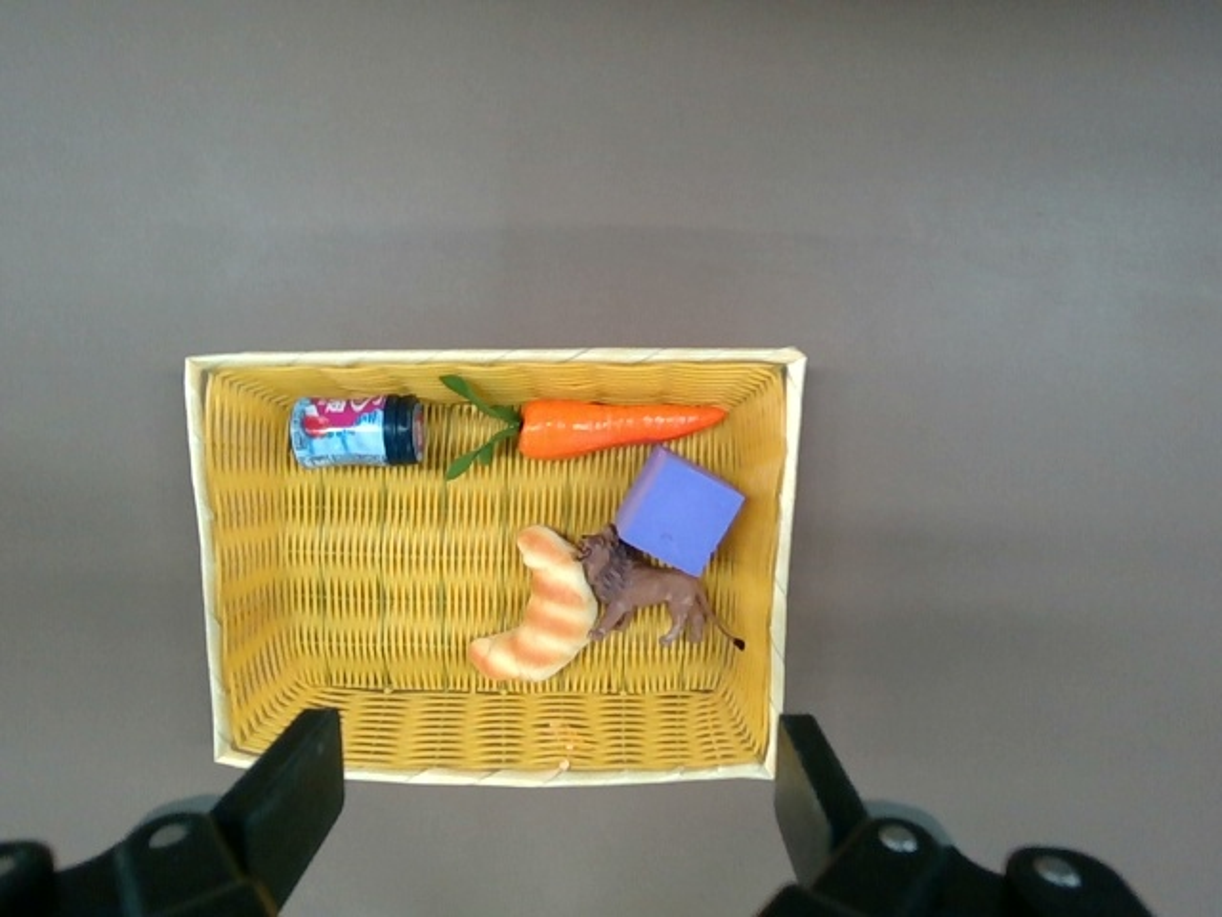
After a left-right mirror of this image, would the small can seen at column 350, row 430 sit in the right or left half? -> Right
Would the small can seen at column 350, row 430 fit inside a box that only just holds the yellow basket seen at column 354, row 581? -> Yes
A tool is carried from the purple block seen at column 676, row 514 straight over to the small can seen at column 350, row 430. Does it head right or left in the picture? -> Left
